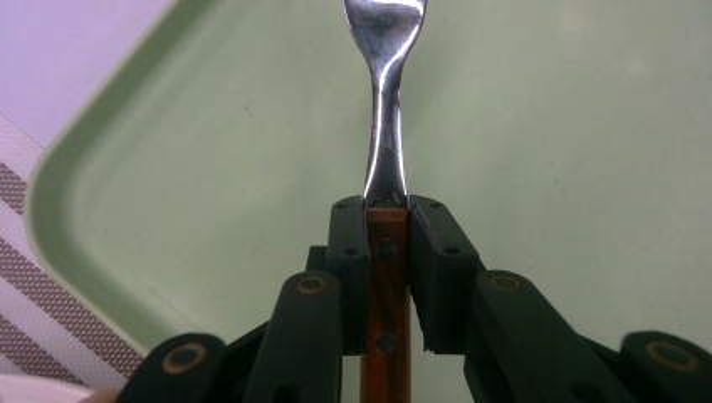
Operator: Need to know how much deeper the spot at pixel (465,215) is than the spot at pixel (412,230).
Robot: 0.058 m
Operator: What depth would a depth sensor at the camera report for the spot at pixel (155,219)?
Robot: 0.144 m
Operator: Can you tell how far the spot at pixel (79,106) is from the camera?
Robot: 0.150 m
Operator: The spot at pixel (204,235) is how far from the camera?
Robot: 0.144 m
